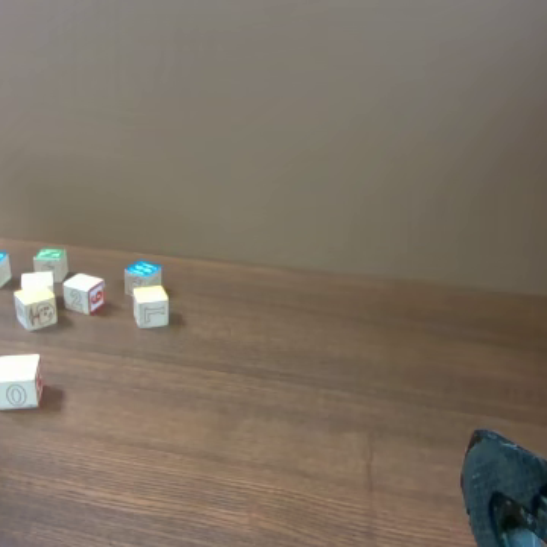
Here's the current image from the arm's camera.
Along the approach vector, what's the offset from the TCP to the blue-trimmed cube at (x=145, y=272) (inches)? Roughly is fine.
~16 in
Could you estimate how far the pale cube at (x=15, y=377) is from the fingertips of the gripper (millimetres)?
~308 mm
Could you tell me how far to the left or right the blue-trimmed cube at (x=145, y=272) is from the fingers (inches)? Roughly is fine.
4 in to the left
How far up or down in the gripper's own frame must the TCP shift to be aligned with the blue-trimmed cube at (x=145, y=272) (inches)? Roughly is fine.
6 in down
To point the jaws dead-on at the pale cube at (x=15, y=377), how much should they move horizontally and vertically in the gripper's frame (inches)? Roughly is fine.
6 in to the left, then 6 in down
